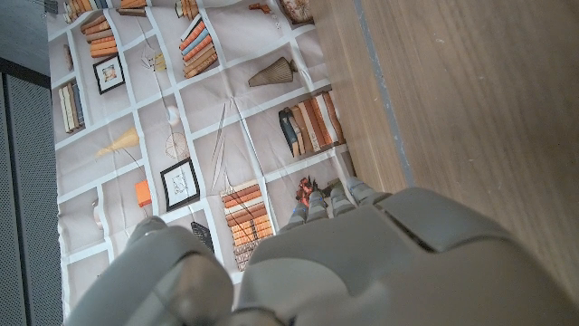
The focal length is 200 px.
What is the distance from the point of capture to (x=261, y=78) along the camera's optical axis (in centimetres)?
54.9

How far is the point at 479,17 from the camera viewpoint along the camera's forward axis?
0.11m

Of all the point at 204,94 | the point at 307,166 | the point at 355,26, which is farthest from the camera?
the point at 204,94

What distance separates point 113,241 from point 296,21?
0.74 metres

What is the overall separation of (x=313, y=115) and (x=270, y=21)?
0.922 feet

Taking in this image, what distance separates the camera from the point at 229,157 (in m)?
0.53

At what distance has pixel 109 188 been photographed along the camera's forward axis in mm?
573

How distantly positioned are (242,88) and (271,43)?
0.14 meters

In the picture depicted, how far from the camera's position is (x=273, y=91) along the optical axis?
21.19 inches

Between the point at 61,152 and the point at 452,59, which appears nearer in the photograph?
the point at 452,59

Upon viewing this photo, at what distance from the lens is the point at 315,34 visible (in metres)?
0.54

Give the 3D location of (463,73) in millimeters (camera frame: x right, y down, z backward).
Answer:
(114, -56, -129)

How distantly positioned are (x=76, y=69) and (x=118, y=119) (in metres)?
0.25

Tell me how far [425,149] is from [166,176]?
1.911ft

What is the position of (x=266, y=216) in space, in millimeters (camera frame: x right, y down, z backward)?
(-46, 109, -492)

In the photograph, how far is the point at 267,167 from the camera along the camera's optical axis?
0.51 metres

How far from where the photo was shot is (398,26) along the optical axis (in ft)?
0.60

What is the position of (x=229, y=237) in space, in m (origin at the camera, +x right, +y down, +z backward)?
(-0.138, 0.158, -0.499)

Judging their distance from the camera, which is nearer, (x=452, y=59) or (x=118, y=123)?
(x=452, y=59)

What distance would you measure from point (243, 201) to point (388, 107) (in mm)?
377

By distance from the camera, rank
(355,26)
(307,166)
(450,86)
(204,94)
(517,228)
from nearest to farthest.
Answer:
(517,228) → (450,86) → (355,26) → (307,166) → (204,94)

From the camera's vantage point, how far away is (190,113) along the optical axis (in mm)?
564

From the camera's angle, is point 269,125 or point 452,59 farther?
point 269,125
